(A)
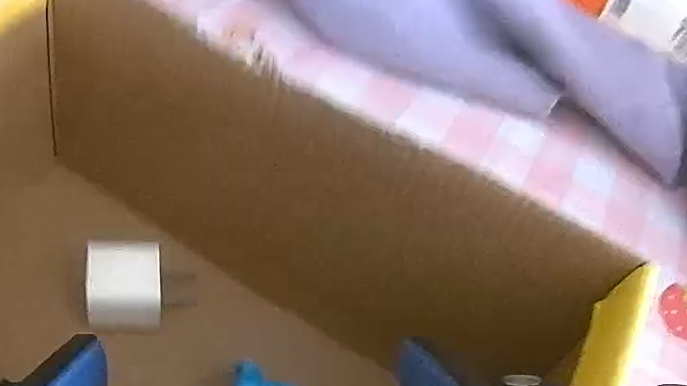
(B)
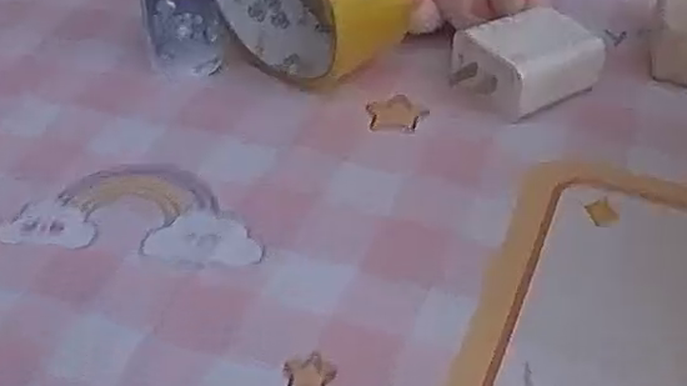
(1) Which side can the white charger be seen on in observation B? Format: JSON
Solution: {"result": "right"}
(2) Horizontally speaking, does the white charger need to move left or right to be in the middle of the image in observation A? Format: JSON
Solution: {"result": "right"}
